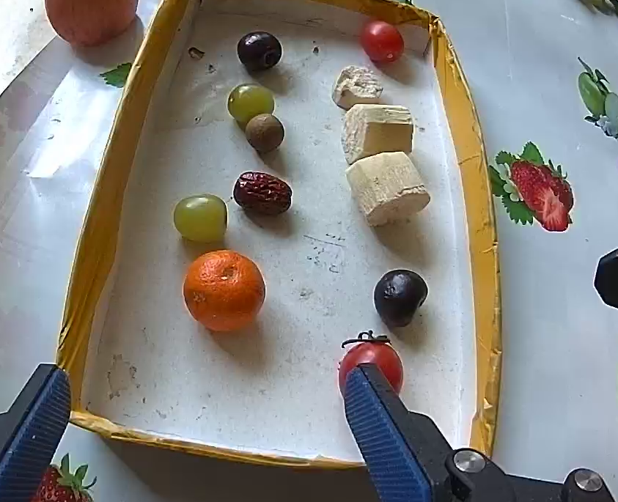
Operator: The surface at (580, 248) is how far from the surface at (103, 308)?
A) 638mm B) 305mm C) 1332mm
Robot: B
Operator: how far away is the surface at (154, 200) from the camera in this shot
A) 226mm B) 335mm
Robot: A
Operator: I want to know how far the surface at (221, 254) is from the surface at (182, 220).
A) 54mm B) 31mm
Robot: B
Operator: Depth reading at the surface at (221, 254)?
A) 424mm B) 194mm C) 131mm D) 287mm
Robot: B
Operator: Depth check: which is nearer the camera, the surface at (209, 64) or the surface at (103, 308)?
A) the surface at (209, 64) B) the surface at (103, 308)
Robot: B
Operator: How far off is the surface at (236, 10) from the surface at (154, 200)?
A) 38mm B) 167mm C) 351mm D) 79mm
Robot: B
